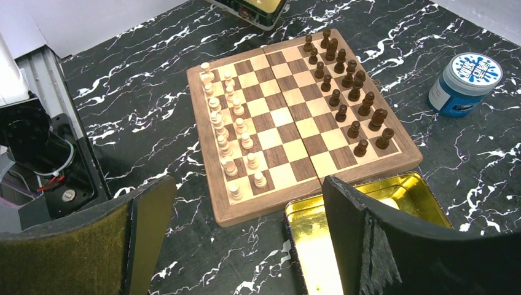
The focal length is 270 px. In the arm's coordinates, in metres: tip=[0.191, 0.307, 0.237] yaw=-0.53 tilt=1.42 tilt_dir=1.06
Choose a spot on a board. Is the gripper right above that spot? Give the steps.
Board: pixel (303, 149)
Going straight down, the gripper lands at: (274, 254)
Offset right in the picture: about 0.049 m
Offset up in the picture: about 0.133 m
Picture right, in the arm's axes = (cos(yaw), sin(yaw)) = (cos(-0.53), sin(-0.53)) = (0.863, -0.506)
Picture up, in the arm's axes = (-sin(yaw), cos(yaw)) = (0.506, 0.863)
Move = offset right * picture right + offset up * picture up = 0.049 * (0.863, -0.506) + 0.133 * (0.506, 0.863) = (0.110, 0.090) m
New position = tip + move = (0.191, 0.307) + (0.110, 0.090) = (0.301, 0.397) m
Length of the move = sqrt(0.110^2 + 0.090^2) = 0.142 m
Lined up (within 0.02 m)? 0.142 >= 0.02, so no
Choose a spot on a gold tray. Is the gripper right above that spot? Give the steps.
Gold tray: pixel (402, 190)
Going straight down, the gripper lands at: (274, 254)
Offset right in the picture: about 0.172 m
Offset up in the picture: about 0.070 m
Picture right, in the arm's axes = (cos(yaw), sin(yaw)) = (cos(-0.53), sin(-0.53)) = (0.863, -0.506)
Picture up, in the arm's axes = (-sin(yaw), cos(yaw)) = (0.506, 0.863)
Move = offset right * picture right + offset up * picture up = 0.172 * (0.863, -0.506) + 0.070 * (0.506, 0.863) = (0.184, -0.027) m
New position = tip + move = (0.191, 0.307) + (0.184, -0.027) = (0.375, 0.280) m
Length of the move = sqrt(0.184^2 + (-0.027)^2) = 0.186 m
Lined up (within 0.02 m)? 0.186 >= 0.02, so no
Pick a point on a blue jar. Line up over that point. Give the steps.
Blue jar: pixel (471, 76)
Going straight down, the gripper lands at: (274, 254)
Offset right in the picture: about 0.279 m
Offset up in the picture: about 0.203 m
Picture right, in the arm's axes = (cos(yaw), sin(yaw)) = (cos(-0.53), sin(-0.53)) = (0.863, -0.506)
Picture up, in the arm's axes = (-sin(yaw), cos(yaw)) = (0.506, 0.863)
Move = offset right * picture right + offset up * picture up = 0.279 * (0.863, -0.506) + 0.203 * (0.506, 0.863) = (0.343, 0.034) m
New position = tip + move = (0.191, 0.307) + (0.343, 0.034) = (0.534, 0.341) m
Length of the move = sqrt(0.343^2 + 0.034^2) = 0.345 m
Already lined up (within 0.02 m)? 0.345 >= 0.02, so no
